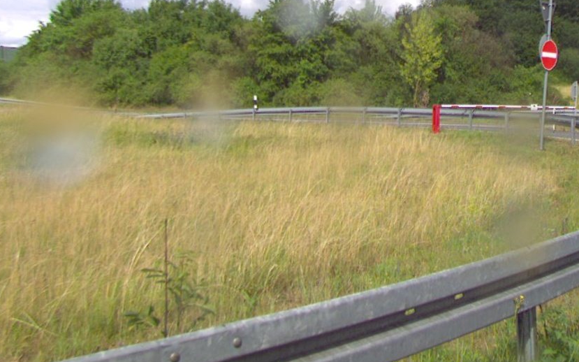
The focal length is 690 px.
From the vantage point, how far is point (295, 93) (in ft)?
162

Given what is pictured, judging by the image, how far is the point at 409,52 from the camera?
5232 cm

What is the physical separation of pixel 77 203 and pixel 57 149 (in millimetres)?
16211

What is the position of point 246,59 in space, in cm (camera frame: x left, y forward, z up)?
(323, 5363, 897)

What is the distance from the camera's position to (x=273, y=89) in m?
51.3

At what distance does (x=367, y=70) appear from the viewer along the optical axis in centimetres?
4847

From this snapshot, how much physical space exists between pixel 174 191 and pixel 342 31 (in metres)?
39.4

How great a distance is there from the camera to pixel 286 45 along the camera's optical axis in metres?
51.4

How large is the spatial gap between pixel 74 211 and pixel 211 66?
45.7 meters

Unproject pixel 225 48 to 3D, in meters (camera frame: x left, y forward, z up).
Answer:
(4.85, 53.41, 9.76)

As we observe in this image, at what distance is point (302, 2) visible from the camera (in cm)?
5922

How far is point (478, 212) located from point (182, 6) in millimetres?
58533

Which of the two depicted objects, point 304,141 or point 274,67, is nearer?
point 304,141

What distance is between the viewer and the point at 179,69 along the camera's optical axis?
5454 centimetres

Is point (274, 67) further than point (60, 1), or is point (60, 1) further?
point (60, 1)

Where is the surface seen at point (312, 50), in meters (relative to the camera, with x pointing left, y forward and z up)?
(-1.74, 50.75, 9.23)

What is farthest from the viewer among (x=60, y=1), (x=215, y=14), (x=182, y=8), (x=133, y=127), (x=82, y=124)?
(x=60, y=1)

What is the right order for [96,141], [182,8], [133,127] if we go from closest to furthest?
[96,141] → [133,127] → [182,8]

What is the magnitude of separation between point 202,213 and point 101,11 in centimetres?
6061

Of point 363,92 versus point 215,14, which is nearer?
point 363,92

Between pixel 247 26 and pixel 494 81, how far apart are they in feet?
62.2

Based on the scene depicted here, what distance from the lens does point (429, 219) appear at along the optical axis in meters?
8.77

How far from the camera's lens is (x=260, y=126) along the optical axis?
29.5 meters
